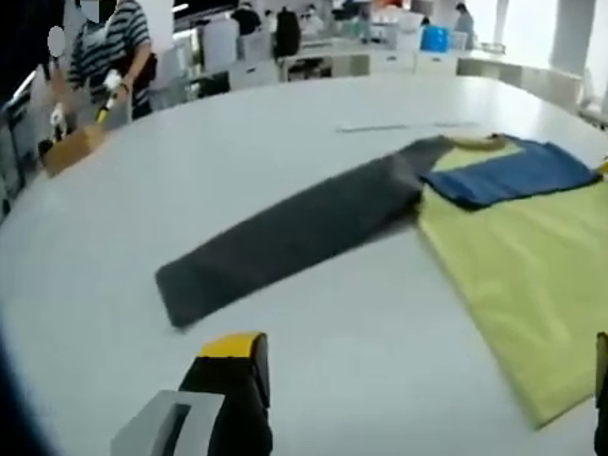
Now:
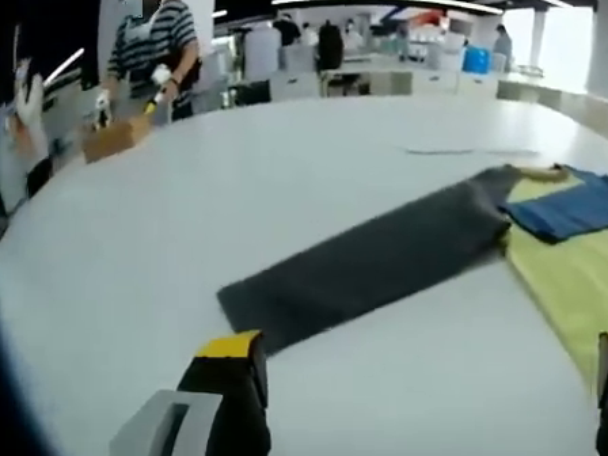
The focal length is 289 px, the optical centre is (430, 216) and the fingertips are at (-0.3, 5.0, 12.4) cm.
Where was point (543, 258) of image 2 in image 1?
[460, 225]
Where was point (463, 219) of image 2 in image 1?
[378, 189]
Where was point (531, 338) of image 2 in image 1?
[435, 306]
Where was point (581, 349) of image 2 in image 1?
[491, 317]
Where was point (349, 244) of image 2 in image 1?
[268, 220]
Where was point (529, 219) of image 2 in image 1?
[451, 187]
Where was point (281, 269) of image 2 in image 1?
[207, 248]
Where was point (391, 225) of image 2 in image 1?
[310, 200]
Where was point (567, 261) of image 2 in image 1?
[488, 228]
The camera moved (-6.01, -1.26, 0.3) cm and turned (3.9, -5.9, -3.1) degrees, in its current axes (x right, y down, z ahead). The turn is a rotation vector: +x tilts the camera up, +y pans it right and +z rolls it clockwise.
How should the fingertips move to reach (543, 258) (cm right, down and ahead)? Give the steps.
In image 1: (460, 225)
Lens distortion: too large to triangulate
Depth ≈ 28.1 cm
Right of the camera ≈ 11.7 cm
Down from the camera ≈ 4.3 cm
From the fingertips = (right, down, depth) - fingertips = (11.7, 4.3, 28.1) - (-0.3, 5.0, 12.4) = (12.0, -0.7, 15.7) cm
Between the fingers? no
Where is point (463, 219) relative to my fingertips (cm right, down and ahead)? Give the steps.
In image 1: (378, 189)
Lens distortion: small
Without the rotation = (378, 189) rotated by (-3.9, 5.9, 3.1) degrees = (409, 207)
Disparity in x = 409 - 463 = -54 px
Pixels from centre = 409 - 430 = -21 px
Depth = (focal length × move right - pixels from centre × move ahead) / disparity = (289 × (-6.01) - (-21) × 0.3) / (-54) = (-1736.89 - (-6.3)) / (-54) = -1730.59 / (-54) = 32.0 cm
Right of the camera = (x - centre x) × depth / focal length = (463 - 430) × 32.0 / 289 = 3.7 cm
Down from the camera = (y - centre y) × depth / focal length = (219 - 216) × 32.0 / 289 = 0.3 cm
From the fingertips = (right, down, depth) - fingertips = (3.7, 0.3, 32.0) - (-0.3, 5.0, 12.4) = (4.0, -4.7, 19.6) cm
Between the fingers? no
